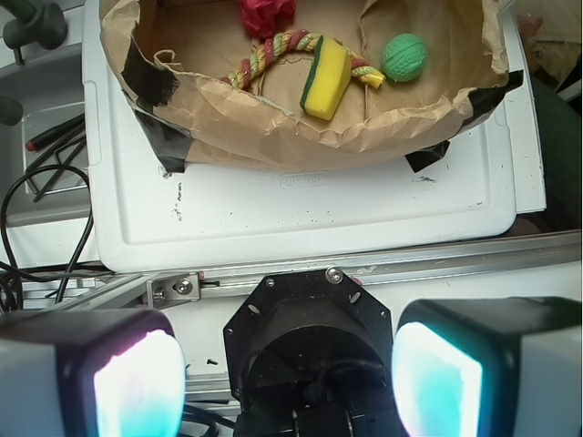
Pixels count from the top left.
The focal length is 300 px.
Camera distance of the spot at pixel column 455, row 211? Measure in centimeters. Digits only.
27.3
Would the spot at pixel column 326, row 217 be more than 21 centimeters from the camera in this shot? (Y/N)
Y
quick check: the spot at pixel column 44, row 58 or the spot at pixel column 498, row 91 closer to cam?
spot at pixel column 498, row 91
What's the distance from my viewpoint to the spot at pixel column 506, row 174? Measure in centimeters. Digits only.
26.9
Give me the depth of the spot at pixel column 271, row 254. Measure in centimeters. Digits only.
28.4
If I'm looking through this camera, how far away is the spot at pixel column 232, row 56? Measure in centimeters. Digits only.
28.2
